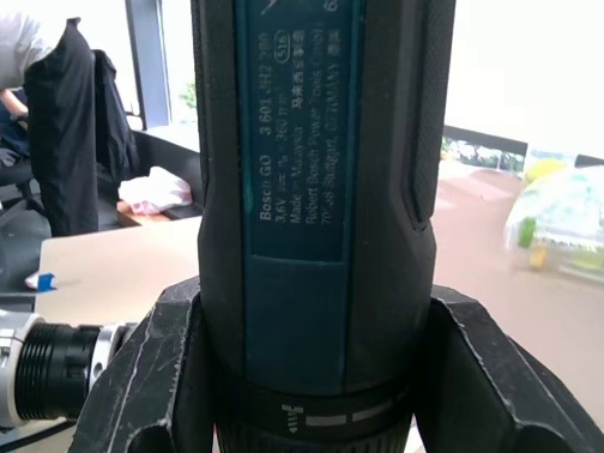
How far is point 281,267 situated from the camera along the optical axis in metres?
0.06

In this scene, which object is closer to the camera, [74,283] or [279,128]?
[279,128]

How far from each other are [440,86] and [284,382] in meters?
0.05

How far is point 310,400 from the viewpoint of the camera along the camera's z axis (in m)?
0.07

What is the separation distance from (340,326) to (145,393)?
0.03 m

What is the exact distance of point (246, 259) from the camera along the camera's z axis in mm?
64

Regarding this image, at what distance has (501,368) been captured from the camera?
6.2 centimetres

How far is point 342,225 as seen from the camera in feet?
0.20

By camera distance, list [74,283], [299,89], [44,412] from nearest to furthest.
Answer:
[299,89] → [44,412] → [74,283]

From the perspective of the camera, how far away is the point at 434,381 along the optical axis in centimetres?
7.5

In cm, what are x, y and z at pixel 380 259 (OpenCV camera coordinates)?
(1.0, 0.4, 6.3)

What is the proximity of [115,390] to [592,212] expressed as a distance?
588mm

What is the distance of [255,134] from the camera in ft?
0.20

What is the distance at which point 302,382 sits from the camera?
6.8 cm

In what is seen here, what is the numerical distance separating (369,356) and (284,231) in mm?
22

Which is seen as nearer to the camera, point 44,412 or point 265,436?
point 265,436

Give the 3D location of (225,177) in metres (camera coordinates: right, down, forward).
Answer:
(-0.010, -0.006, 0.063)

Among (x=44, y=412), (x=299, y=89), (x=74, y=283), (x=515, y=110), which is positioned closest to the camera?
(x=299, y=89)

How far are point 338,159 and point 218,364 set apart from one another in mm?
39

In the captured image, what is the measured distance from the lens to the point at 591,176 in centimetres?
58.7

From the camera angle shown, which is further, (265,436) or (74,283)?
(74,283)

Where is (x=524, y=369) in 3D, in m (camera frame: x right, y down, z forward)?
(0.029, 0.019, 0.062)
